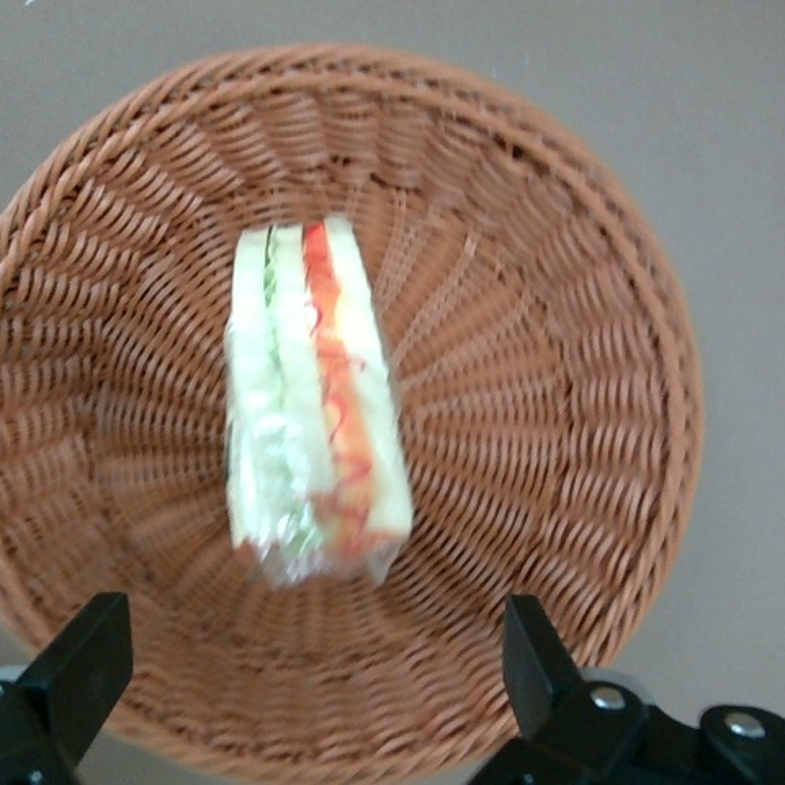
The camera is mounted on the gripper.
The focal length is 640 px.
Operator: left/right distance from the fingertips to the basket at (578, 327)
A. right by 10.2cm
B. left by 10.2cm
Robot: A
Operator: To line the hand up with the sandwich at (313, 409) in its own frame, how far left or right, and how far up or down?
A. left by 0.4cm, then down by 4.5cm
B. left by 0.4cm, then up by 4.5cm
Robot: B
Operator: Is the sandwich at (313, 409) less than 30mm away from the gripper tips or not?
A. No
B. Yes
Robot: A
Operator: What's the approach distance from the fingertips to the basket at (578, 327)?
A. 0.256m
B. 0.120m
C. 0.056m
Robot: B
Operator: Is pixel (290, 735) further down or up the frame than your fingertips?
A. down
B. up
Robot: A
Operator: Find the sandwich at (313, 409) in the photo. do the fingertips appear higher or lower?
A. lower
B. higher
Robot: A
